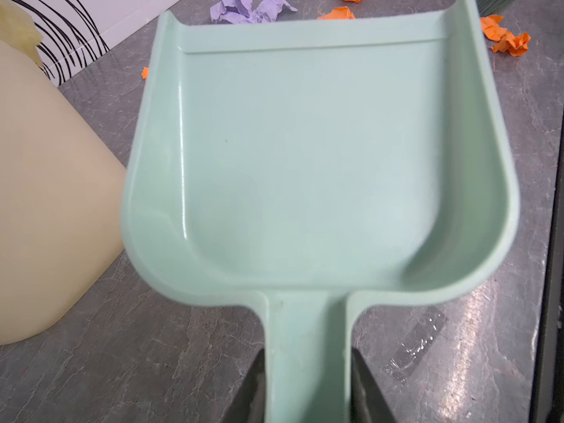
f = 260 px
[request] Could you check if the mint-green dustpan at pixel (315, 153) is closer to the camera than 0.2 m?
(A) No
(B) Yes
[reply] (B) Yes
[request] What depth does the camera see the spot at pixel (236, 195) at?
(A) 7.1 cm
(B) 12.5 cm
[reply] (B) 12.5 cm
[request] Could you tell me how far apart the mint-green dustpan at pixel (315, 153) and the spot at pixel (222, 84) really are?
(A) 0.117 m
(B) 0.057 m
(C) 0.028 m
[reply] (B) 0.057 m
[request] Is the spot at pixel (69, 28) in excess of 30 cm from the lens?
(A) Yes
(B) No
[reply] (A) Yes
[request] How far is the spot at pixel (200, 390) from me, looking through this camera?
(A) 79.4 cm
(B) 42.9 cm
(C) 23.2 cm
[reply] (C) 23.2 cm
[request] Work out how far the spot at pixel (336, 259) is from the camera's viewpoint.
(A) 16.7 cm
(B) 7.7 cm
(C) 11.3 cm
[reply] (C) 11.3 cm
